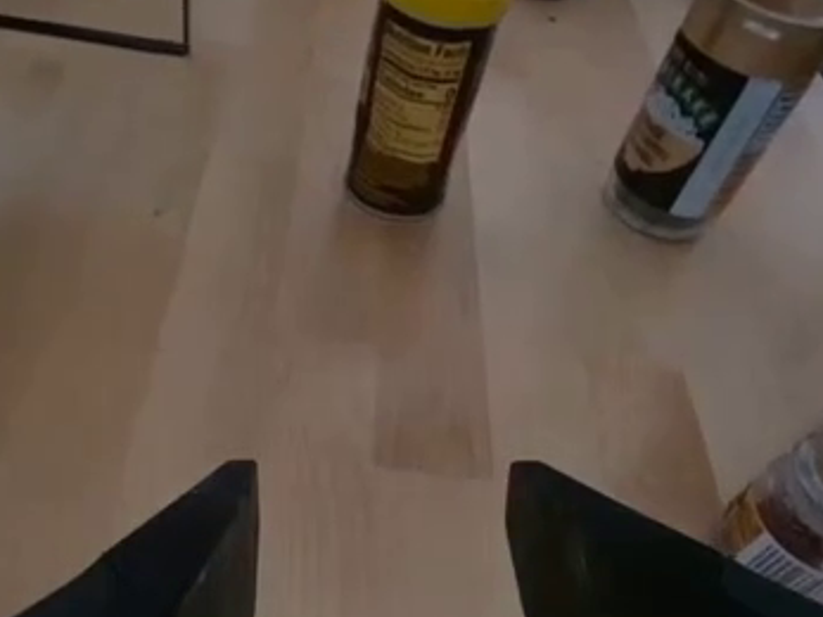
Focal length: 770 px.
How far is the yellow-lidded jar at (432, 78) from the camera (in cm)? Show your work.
Physical size ≈ 4.6 cm
Endpoints: (367, 66), (476, 87)
Apparent size = √((476 - 367)² + (87 - 66)²) = 111 px
Distance = focal length × physical size / apparent size = 770 × 4.6 / 111 = 31.9 cm
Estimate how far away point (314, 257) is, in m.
0.340
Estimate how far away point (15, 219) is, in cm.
33.3
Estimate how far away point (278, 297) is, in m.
0.322
